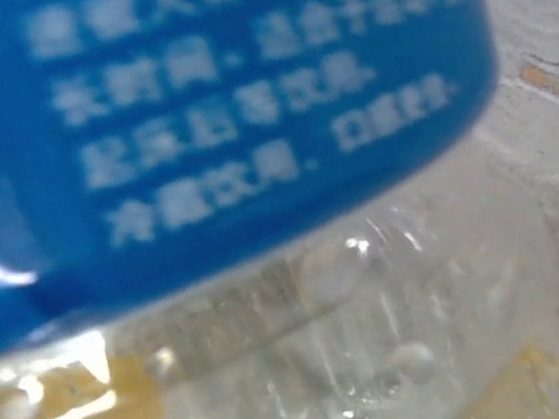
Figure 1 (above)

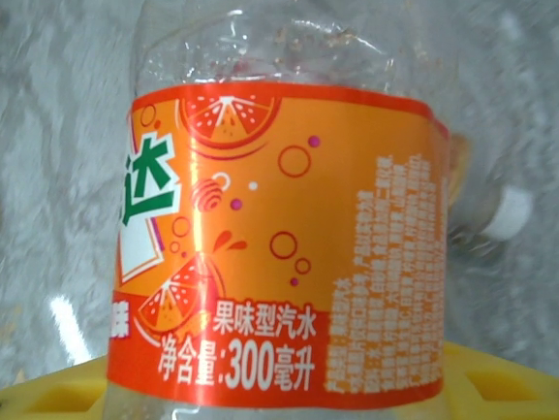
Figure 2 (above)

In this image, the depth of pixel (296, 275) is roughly 54 mm.
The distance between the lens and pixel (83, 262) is 230 mm.
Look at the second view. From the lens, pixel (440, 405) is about 60 mm away.
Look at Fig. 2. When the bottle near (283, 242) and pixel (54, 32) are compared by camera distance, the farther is pixel (54, 32).
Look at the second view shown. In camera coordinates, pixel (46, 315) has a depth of 217 mm.
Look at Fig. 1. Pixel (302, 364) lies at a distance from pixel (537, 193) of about 50 mm.
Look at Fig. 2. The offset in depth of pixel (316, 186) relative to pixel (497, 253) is -186 mm.
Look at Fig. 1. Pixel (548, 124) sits 77 mm from the camera.
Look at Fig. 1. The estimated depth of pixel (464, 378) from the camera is 92 mm.
